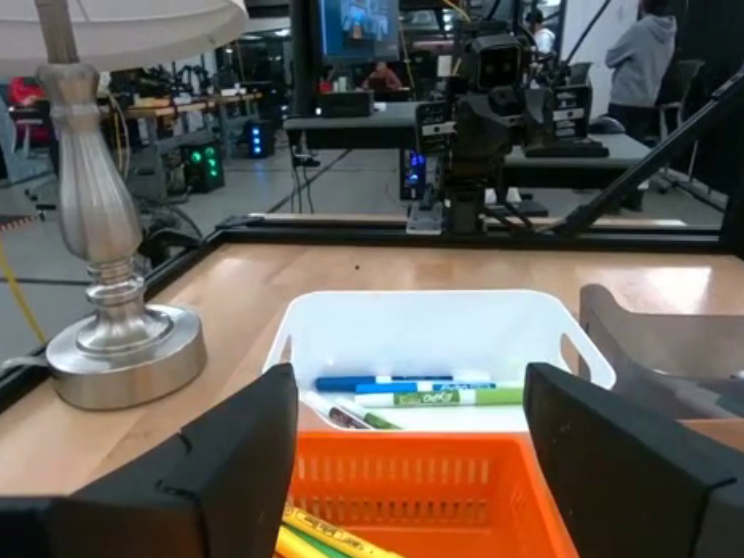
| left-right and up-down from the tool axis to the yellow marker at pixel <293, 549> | Left 4.3 cm, then down 14.9 cm |
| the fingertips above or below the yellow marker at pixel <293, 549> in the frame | Above |
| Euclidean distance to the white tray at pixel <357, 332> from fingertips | 29.2 cm |
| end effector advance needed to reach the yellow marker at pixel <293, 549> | 9.7 cm |
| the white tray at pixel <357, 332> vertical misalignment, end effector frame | Down 11.1 cm |
